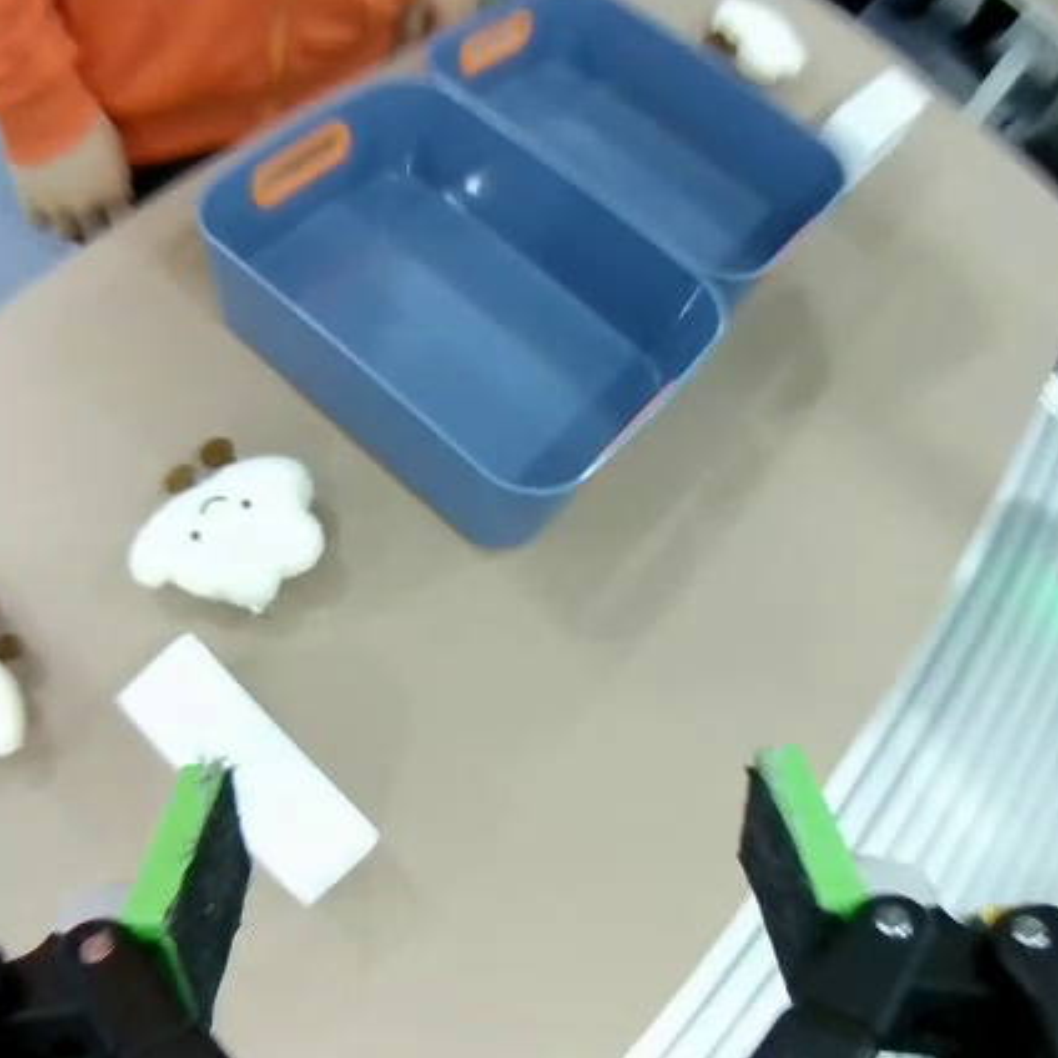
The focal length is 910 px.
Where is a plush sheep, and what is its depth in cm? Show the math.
Pixel: (233, 535)
Edges: (161, 508), (323, 547)
Span in pixels = sqrt((323 - 161)^2 + (547 - 508)^2) = 167 px
Physical span ≈ 9.1 cm
Depth = focal length * physical span / span in pixels = 910 * 9.1 / 167 = 49.6 cm
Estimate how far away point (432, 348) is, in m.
0.57
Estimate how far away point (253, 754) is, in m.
0.40
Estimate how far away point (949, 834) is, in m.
0.67
